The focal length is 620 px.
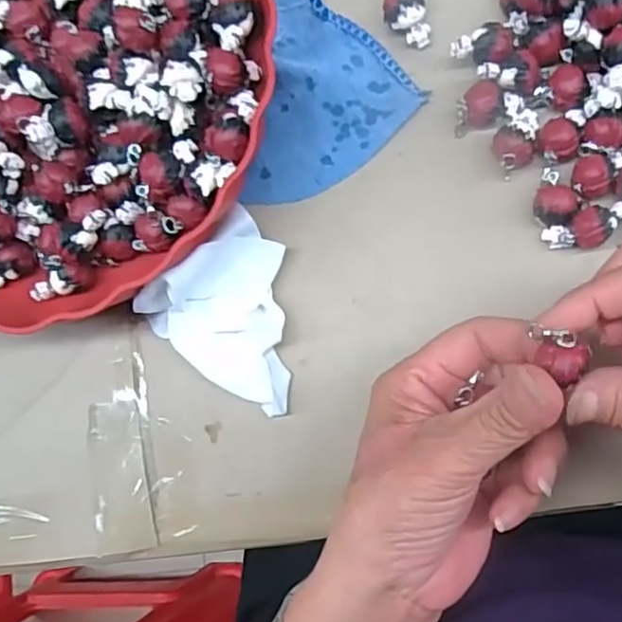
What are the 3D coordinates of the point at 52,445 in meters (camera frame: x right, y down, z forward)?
(-0.129, 0.072, 0.335)

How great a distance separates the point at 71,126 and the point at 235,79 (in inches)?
3.35

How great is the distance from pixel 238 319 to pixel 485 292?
0.123 m

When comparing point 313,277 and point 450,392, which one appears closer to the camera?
point 450,392

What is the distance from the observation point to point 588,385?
0.204m

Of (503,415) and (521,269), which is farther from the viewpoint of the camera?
(521,269)

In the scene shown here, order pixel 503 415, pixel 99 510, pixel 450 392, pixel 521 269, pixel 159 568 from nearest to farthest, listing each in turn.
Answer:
pixel 503 415 → pixel 450 392 → pixel 521 269 → pixel 99 510 → pixel 159 568

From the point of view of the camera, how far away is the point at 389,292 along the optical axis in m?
0.308

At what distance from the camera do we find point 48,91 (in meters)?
0.337

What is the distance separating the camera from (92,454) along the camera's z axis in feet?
1.084

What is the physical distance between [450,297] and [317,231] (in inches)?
2.89

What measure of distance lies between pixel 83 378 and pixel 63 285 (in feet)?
0.155

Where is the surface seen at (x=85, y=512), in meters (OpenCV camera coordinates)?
(-0.112, 0.106, 0.328)

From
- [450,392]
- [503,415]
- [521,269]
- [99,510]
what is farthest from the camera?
[99,510]

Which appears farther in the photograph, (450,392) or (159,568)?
(159,568)

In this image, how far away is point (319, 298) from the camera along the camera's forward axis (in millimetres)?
313

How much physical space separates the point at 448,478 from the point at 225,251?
0.156 metres

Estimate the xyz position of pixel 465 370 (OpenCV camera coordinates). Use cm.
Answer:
(6.3, 2.5, 24.4)

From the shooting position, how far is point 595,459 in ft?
0.899

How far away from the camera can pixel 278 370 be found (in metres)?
0.311

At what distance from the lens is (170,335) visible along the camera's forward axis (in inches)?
12.60

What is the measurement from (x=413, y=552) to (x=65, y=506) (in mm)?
199

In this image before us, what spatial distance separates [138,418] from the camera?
329mm
